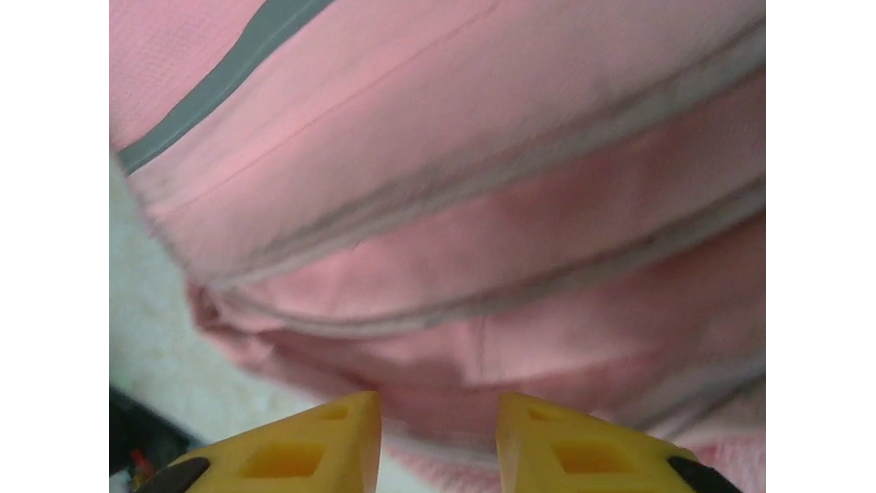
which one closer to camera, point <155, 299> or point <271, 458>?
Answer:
point <271, 458>
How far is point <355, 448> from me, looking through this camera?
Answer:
around 0.068 m
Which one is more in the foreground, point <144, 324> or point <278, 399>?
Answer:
point <278, 399>
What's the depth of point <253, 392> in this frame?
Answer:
around 0.289 m
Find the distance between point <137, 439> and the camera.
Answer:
around 0.393 m
